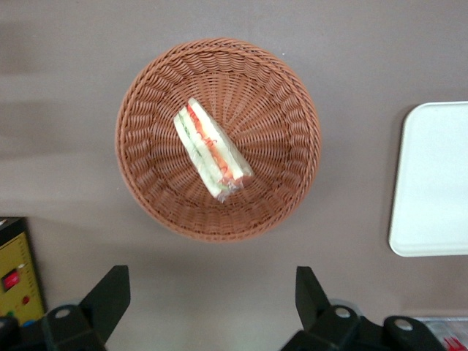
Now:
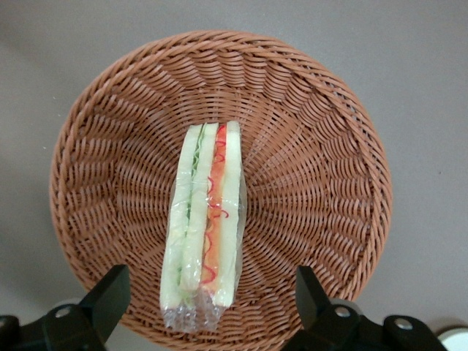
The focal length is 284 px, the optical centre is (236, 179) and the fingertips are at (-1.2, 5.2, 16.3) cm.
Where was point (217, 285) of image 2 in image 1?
[230, 170]
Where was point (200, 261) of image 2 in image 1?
[217, 167]
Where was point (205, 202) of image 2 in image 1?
[203, 144]
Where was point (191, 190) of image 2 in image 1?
[193, 144]
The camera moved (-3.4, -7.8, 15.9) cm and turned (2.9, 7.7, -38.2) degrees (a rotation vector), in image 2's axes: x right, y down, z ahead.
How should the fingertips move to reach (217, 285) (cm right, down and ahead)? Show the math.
In image 1: (230, 170)
Lens distortion: small
With the camera's turn undone = (230, 170) rotated by (-2.9, -7.7, 38.2) degrees = (197, 169)
Disparity in y = 169 - 285 = -116 px
Pixels from centre = 169 - 179 = -10 px
Depth = (focal length * move down - pixels from centre * move ahead) / disparity = (284 * (-7.8) - (-10) * 15.9) / (-116) = (-2215.2 - (-159)) / (-116) = -2056.2 / (-116) = 17.7 cm
Right of the camera = (x - centre x) * depth / focal length = (217 - 236) * 17.7 / 284 = -1.2 cm
Down from the camera = (y - centre y) * depth / focal length = (285 - 179) * 17.7 / 284 = 6.6 cm
From the fingertips = (right, down, depth) - fingertips = (-1.2, 6.6, 17.7) - (-1.2, 5.2, 16.3) = (0.0, 1.4, 1.4) cm
Between the fingers? maybe
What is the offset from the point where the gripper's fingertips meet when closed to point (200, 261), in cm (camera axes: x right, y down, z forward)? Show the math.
In image 1: (217, 167)
Lens distortion: small
With the camera's turn undone = (217, 167) rotated by (-2.9, -7.7, 38.2) degrees = (188, 159)
Disparity in y = 159 - 261 = -102 px
Pixels from centre = 159 - 179 = -20 px
Depth = (focal length * move down - pixels from centre * move ahead) / disparity = (284 * (-7.8) - (-20) * 15.9) / (-102) = (-2215.2 - (-318)) / (-102) = -1897.2 / (-102) = 18.6 cm
Right of the camera = (x - centre x) * depth / focal length = (200 - 236) * 18.6 / 284 = -2.4 cm
Down from the camera = (y - centre y) * depth / focal length = (261 - 179) * 18.6 / 284 = 5.4 cm
From the fingertips = (right, down, depth) - fingertips = (-2.4, 5.4, 18.6) - (-1.2, 5.2, 16.3) = (-1.2, 0.2, 2.3) cm
Between the fingers? no
